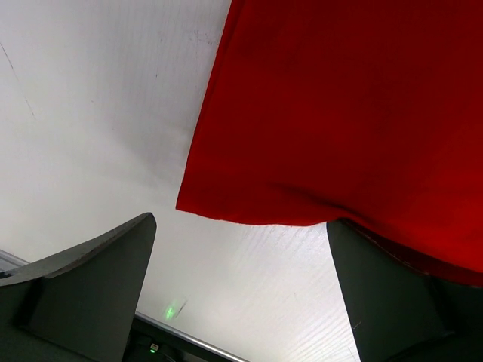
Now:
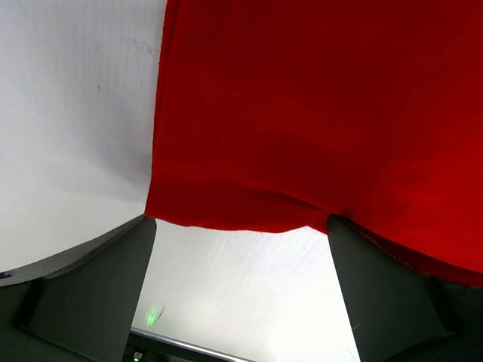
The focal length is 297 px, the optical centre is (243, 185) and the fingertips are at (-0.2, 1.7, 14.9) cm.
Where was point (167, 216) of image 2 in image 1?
[197, 207]
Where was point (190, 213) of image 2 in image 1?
[218, 206]
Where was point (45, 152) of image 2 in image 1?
[95, 135]
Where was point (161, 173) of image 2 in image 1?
[196, 163]
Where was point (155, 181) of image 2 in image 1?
[190, 171]
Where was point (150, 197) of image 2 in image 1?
[183, 187]
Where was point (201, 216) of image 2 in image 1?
[228, 209]
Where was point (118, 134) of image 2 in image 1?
[164, 122]
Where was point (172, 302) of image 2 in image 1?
[194, 296]
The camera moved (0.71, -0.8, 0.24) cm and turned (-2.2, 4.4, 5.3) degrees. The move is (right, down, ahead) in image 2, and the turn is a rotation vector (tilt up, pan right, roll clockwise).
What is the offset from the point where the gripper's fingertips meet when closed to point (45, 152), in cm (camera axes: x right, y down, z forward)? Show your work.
In image 1: (95, 135)
Lens distortion: small
Without the rotation = (95, 135) rotated by (2.2, -4.4, -5.3) degrees = (59, 136)
Disparity in y = 136 - 152 = -16 px
Pixels from centre = 136 - 185 = -49 px
Depth = (focal length * move down - pixels from centre * move ahead) / disparity = (297 * (-0.8) - (-49) * 0.24) / (-16) = (-237.6 - (-11.76)) / (-16) = -225.84 / (-16) = 14.1 cm
Right of the camera = (x - centre x) * depth / focal length = (45 - 243) * 14.1 / 297 = -9.4 cm
Down from the camera = (y - centre y) * depth / focal length = (152 - 185) * 14.1 / 297 = -1.6 cm
From the fingertips = (right, down, depth) - fingertips = (-9.4, -1.6, 14.1) - (-0.2, 1.7, 14.9) = (-9.2, -3.3, -0.8) cm
If I closed now, would that point be between the fingertips? no
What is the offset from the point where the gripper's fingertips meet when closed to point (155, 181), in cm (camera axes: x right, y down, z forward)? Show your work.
In image 1: (190, 171)
Lens distortion: small
Without the rotation = (190, 171) rotated by (2.2, -4.4, -5.3) degrees = (164, 165)
Disparity in y = 165 - 181 = -16 px
Pixels from centre = 165 - 185 = -20 px
Depth = (focal length * move down - pixels from centre * move ahead) / disparity = (297 * (-0.8) - (-20) * 0.24) / (-16) = (-237.6 - (-4.8)) / (-16) = -232.8 / (-16) = 14.6 cm
Right of the camera = (x - centre x) * depth / focal length = (155 - 243) * 14.6 / 297 = -4.3 cm
Down from the camera = (y - centre y) * depth / focal length = (181 - 185) * 14.6 / 297 = -0.2 cm
From the fingertips = (right, down, depth) - fingertips = (-4.3, -0.2, 14.6) - (-0.2, 1.7, 14.9) = (-4.1, -1.9, -0.3) cm
If I closed now, would that point be between the fingertips? maybe
